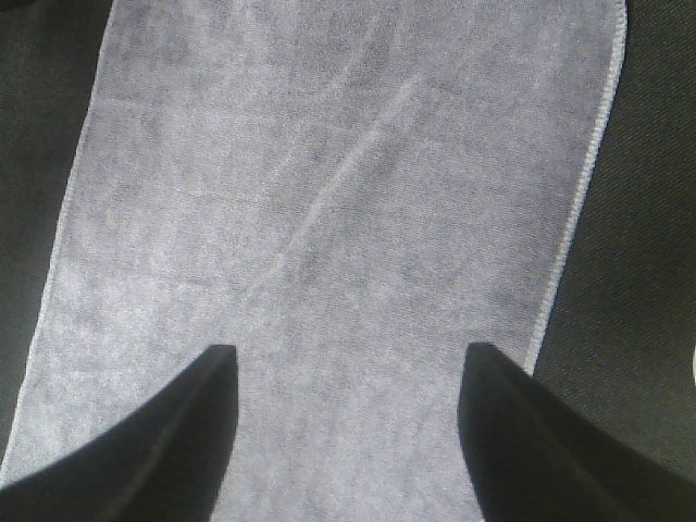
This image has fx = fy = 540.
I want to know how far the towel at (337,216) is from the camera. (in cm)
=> 31.4 centimeters
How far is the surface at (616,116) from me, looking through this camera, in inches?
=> 10.9 inches
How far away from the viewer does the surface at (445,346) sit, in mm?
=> 297 millimeters
